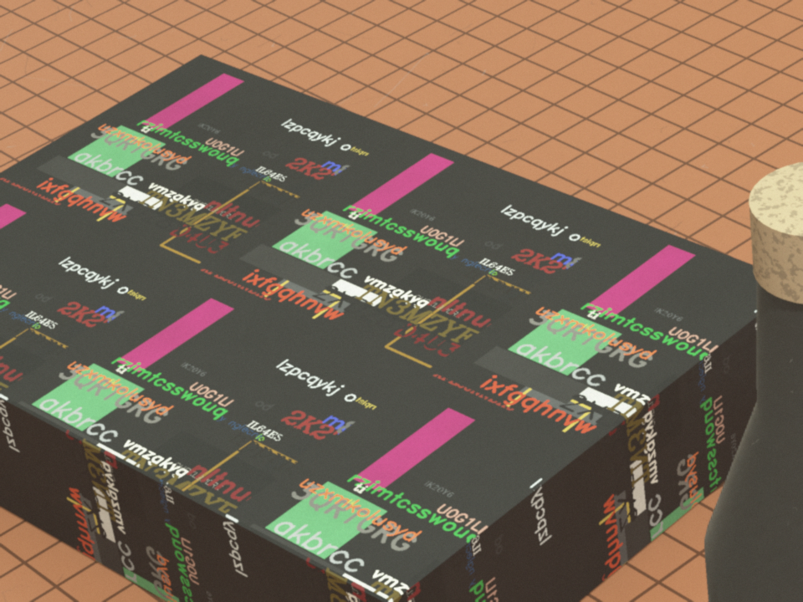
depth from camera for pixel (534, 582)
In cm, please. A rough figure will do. 81 cm
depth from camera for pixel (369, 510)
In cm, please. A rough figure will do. 80 cm
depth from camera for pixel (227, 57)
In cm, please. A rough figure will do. 114 cm
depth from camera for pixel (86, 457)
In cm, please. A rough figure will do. 85 cm
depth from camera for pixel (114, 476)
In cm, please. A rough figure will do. 84 cm
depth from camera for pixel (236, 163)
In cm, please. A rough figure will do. 97 cm
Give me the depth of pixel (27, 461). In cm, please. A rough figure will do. 88 cm
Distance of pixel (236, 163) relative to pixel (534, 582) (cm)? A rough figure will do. 23 cm
